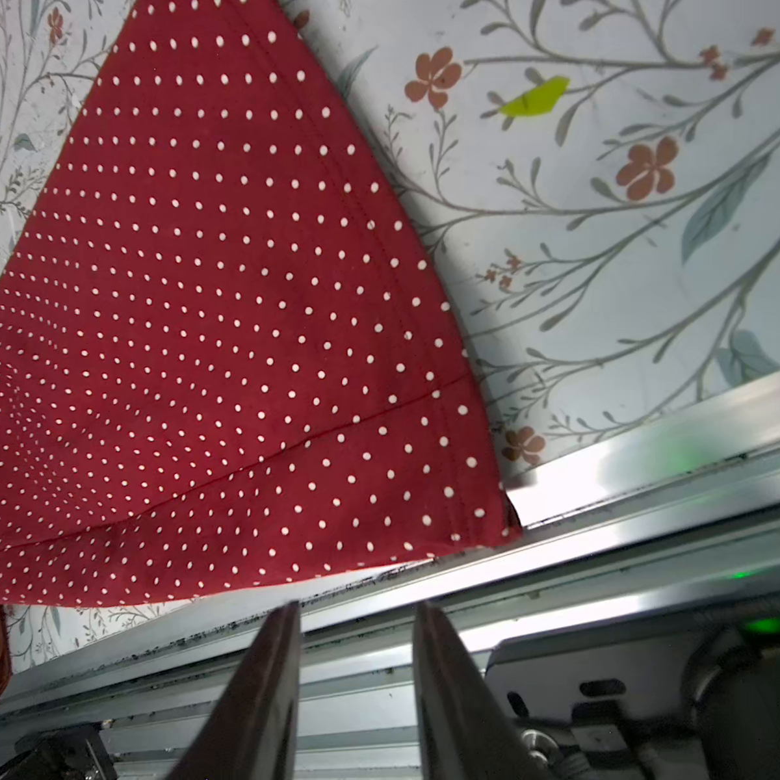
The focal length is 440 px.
teleop check: sideways distance from claw to the dotted cloth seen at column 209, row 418? Answer in a sentence.
The TCP must translate sideways to align with the dotted cloth, by 0.085 m to the left.
The dotted cloth: still ahead of the fingertips after they advance 0.2 m in the direction they face? True or false?
False
